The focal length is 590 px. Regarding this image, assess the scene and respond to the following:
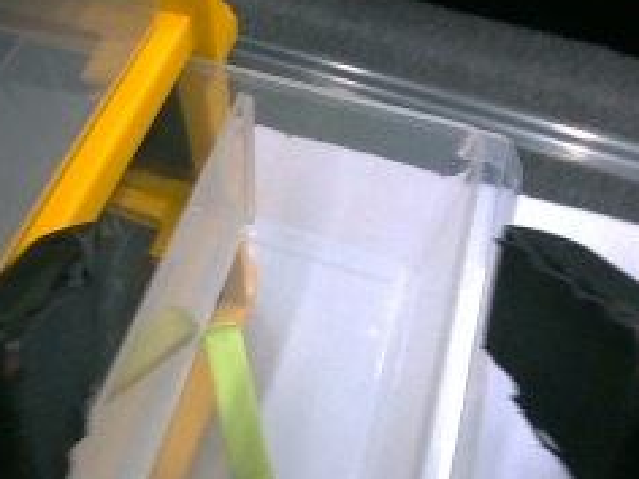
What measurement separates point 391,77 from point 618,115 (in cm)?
45.7

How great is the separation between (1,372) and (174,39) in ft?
0.37

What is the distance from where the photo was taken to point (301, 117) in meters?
0.17

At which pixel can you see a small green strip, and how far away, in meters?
(242,428), 0.183 meters

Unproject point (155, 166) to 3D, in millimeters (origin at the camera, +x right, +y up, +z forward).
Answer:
(-64, 29, 224)

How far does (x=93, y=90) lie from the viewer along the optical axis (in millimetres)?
135

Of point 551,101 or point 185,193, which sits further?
point 551,101

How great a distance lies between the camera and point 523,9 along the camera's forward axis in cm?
121.9

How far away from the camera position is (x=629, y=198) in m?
1.18

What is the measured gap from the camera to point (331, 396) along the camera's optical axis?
0.32m

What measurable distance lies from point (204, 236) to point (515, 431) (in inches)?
8.92

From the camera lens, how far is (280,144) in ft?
0.63

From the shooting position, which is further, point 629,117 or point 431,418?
point 629,117

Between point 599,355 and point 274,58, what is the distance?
1252mm

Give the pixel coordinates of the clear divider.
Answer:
(196, 326)

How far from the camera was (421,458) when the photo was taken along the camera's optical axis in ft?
0.41

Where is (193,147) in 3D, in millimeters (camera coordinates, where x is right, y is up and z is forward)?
(-44, 32, 203)

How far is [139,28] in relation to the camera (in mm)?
147

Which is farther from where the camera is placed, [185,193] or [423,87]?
[423,87]
